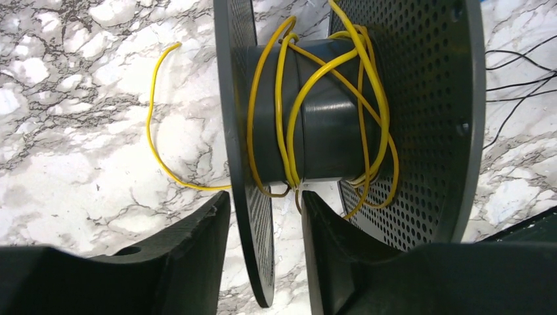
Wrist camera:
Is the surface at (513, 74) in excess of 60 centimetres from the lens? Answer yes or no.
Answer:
No
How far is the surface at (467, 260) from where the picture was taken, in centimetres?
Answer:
3.3 centimetres
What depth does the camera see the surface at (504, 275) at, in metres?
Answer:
0.032 metres
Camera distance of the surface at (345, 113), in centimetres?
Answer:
13.6 centimetres
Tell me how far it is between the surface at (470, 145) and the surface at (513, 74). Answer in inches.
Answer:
10.4 inches
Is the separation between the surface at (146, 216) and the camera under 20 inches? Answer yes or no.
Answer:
Yes
